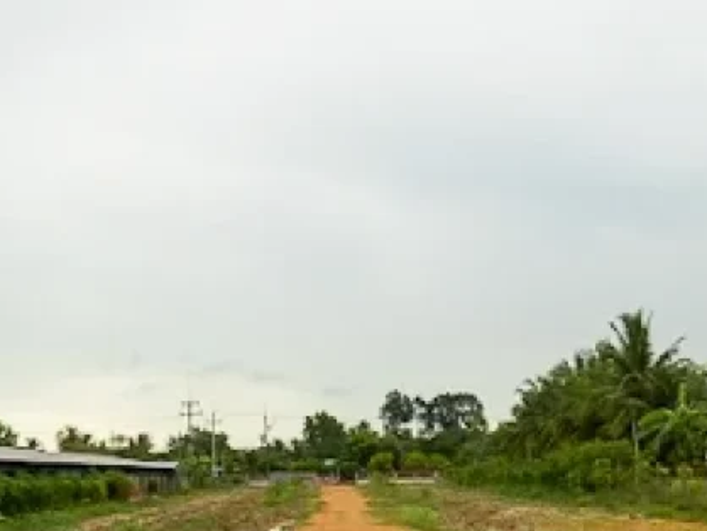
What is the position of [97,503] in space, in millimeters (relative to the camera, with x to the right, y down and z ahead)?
(-11095, 10356, 39346)

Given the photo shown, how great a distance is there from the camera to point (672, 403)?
39835 mm

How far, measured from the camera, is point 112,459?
65804 millimetres

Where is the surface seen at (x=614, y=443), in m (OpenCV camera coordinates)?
(10.63, 7.36, 37.62)

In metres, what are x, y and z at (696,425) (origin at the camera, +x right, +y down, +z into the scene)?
(12.43, 5.91, 33.73)

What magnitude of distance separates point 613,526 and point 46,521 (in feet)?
55.6

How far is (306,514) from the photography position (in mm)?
33474

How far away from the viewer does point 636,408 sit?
39189 millimetres

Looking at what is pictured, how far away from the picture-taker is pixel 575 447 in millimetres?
41737

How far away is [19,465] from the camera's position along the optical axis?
131ft

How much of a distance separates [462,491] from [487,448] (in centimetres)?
1529

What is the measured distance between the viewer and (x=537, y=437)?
51.9 metres

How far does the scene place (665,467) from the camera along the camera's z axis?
3601 centimetres

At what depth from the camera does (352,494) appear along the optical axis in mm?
57848
